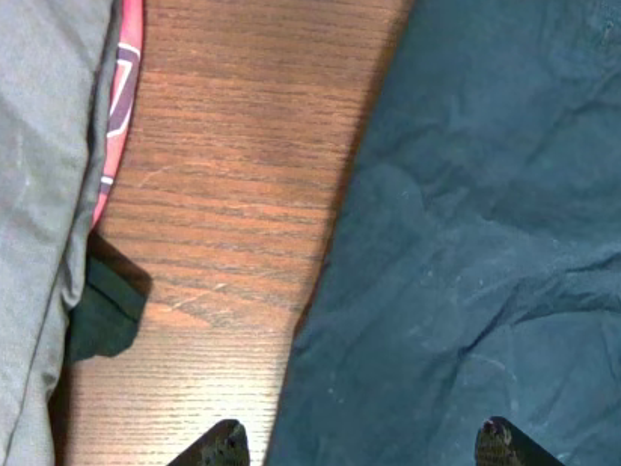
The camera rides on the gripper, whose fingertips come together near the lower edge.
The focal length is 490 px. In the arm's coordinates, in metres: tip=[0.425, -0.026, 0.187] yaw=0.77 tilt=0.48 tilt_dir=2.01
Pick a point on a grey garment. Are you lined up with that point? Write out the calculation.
Grey garment: pixel (3, 217)
Going straight down, the gripper lands at: (305, 325)
Offset right in the picture ≈ -0.142 m
Offset up in the picture ≈ 0.056 m
Picture right, in the arm's axes = (cos(yaw), sin(yaw)) = (cos(0.77), sin(0.77)) = (0.718, 0.696)
Picture up, in the arm's axes = (-sin(yaw), cos(yaw)) = (-0.696, 0.718)
Move = offset right · picture right + offset up · picture up = -0.142 · (0.718, 0.696) + 0.056 · (-0.696, 0.718) = (-0.141, -0.059) m
Goal = tip + move = (0.425, -0.026) + (-0.141, -0.059) = (0.284, -0.085) m
Length of the move = √((-0.141)² + (-0.059)²) = 0.153 m
Lined up (within 0.02 m)? 0.153 ≥ 0.02, so no
